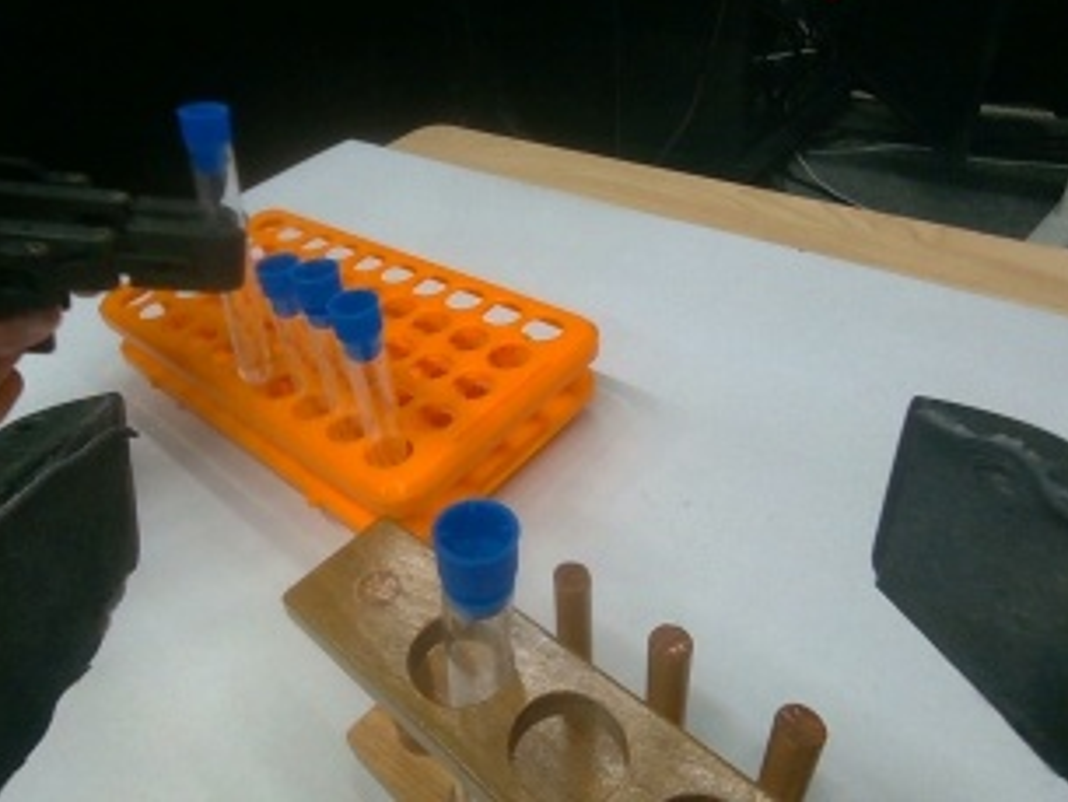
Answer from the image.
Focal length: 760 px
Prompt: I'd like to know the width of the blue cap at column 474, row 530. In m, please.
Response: 0.014 meters.

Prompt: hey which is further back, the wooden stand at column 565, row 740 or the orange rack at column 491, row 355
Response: The orange rack.

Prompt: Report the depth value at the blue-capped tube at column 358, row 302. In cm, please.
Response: 23.5 centimeters.

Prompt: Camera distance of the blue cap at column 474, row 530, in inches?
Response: 5.6 inches.

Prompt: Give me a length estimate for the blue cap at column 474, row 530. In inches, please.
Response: 0.9 inches.

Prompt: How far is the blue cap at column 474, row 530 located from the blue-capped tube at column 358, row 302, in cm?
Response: 11.0 centimeters.

